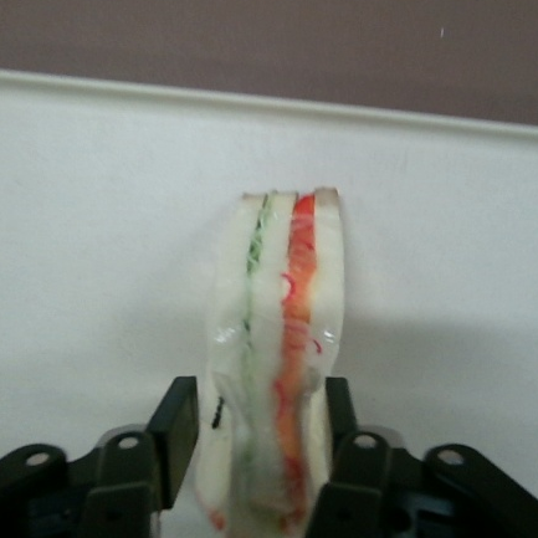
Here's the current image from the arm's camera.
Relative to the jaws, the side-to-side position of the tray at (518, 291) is 12.1 centimetres to the right.
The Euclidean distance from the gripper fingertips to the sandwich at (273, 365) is 1.4 centimetres.
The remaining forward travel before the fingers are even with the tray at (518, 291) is 7.7 centimetres.
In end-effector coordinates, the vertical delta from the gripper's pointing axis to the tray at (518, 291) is 1.8 centimetres up.
